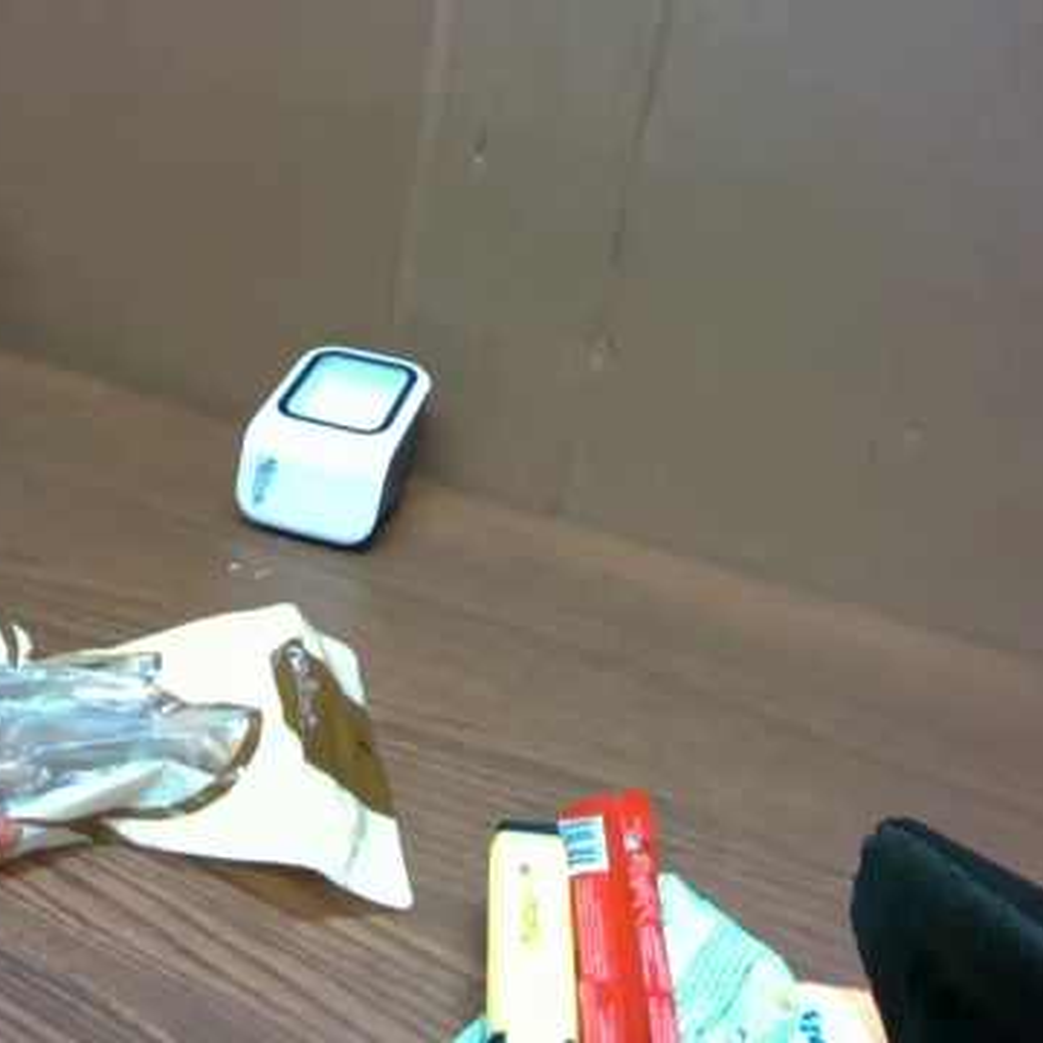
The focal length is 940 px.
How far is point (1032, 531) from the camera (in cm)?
53.4
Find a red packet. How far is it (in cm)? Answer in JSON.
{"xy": [606, 824], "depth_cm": 32.7}
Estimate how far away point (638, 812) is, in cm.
33.2
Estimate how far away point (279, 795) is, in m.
0.327
